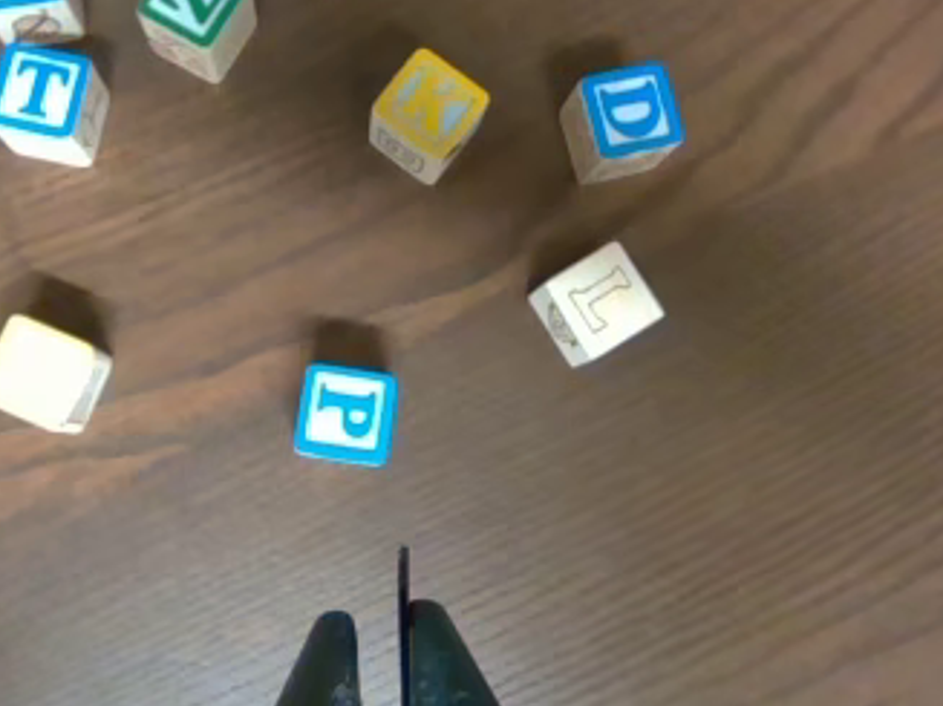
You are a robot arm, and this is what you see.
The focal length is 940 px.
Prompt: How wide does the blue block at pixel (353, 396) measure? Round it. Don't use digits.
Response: Three centimetres

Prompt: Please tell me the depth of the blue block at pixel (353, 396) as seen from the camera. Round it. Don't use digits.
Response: Thirty-one centimetres

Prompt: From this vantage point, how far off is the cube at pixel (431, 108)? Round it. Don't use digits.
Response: Thirty-two centimetres

